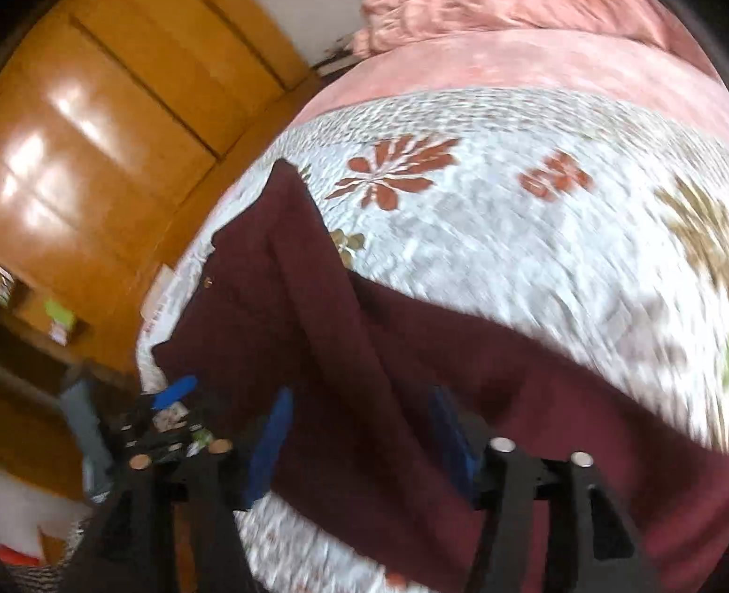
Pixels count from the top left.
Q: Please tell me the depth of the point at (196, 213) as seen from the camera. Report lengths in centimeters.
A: Close to 139.9 cm.
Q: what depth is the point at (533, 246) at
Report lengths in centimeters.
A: Somewhere near 19.7 cm.
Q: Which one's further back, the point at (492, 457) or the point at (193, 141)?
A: The point at (193, 141) is further away.
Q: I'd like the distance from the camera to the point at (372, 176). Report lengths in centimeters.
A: The depth is 33.6 cm.
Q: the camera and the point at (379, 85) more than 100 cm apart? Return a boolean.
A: false
